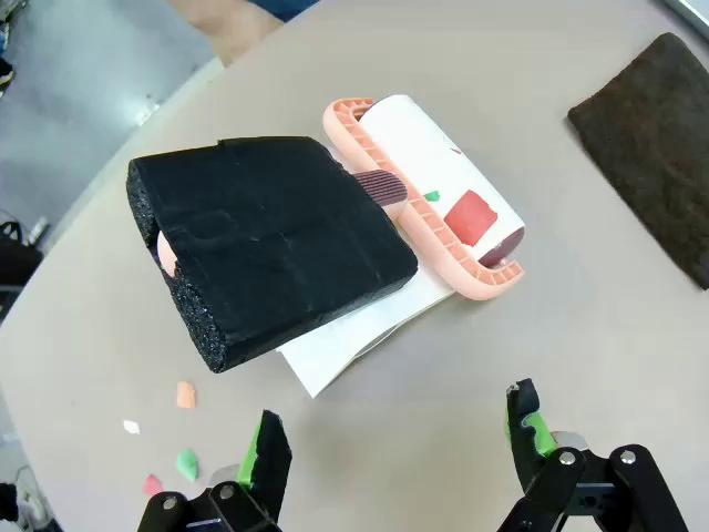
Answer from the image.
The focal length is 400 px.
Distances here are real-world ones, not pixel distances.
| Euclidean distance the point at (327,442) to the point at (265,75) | 27.5 cm |
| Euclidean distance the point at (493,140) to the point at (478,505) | 23.6 cm |
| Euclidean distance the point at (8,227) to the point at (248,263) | 178.9 cm |
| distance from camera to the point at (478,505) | 21.0 cm |
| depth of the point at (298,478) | 23.4 cm |
